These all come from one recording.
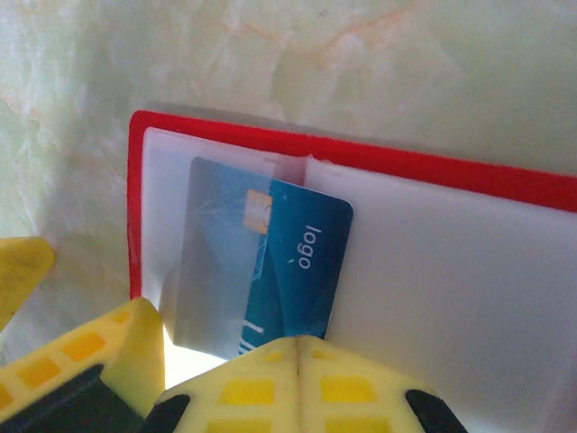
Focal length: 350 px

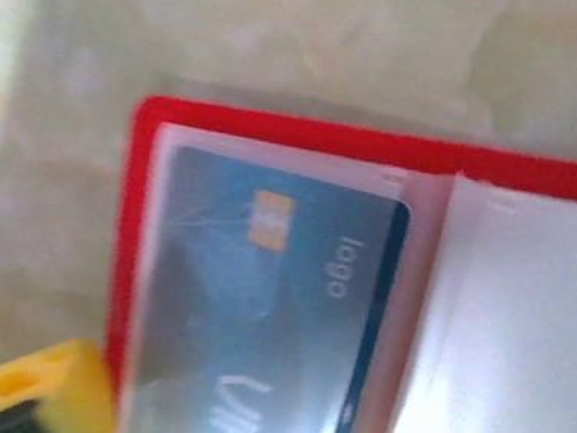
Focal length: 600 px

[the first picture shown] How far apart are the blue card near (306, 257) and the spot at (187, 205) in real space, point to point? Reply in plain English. My estimate is 48 mm.
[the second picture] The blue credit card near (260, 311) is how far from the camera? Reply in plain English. Around 117 mm.
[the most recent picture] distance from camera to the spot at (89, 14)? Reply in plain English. Roughly 160 mm from the viewpoint.
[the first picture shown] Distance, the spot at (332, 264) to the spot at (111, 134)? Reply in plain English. My estimate is 113 mm.
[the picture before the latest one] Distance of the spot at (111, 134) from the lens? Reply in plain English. Depth: 146 mm.
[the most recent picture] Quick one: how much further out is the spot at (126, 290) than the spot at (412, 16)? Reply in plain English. That's about 28 mm.
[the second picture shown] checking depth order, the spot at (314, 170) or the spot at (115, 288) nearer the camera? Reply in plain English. the spot at (314, 170)
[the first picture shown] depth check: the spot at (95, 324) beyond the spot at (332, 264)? yes
